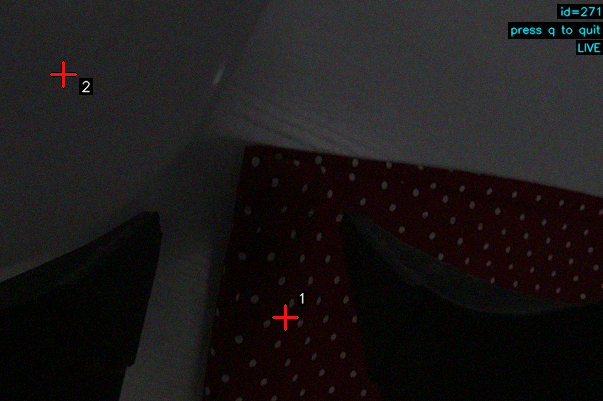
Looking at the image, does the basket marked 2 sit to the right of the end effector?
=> no
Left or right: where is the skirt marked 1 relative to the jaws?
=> Easy: right.
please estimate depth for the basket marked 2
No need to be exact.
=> Close to 13 centimeters.
